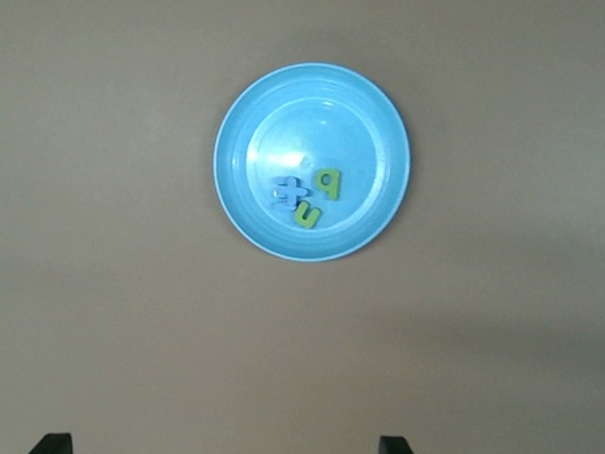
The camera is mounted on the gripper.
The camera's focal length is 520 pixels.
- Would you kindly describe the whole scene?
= A round, shiny blue plate sits on a plain brownish-grey surface, with two green letter-like pieces and a blue plus-like piece on it. The rest of the surface is empty apart from some soft shadows. Two dark tips, probably the gripper's fingers, show at the bottom edge.
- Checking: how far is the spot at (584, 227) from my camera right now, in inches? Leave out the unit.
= 21.2
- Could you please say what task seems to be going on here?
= Possibly picking or placing small letter-shaped pieces
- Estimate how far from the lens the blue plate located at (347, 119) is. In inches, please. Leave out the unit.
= 21.5
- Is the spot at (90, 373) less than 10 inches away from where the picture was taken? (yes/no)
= no
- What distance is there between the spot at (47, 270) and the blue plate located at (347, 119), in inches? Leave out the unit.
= 15.4
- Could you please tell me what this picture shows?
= It shows a round blue plate on a plain brownish-grey surface, holding a few small green and blue pieces shaped like letters or symbols.
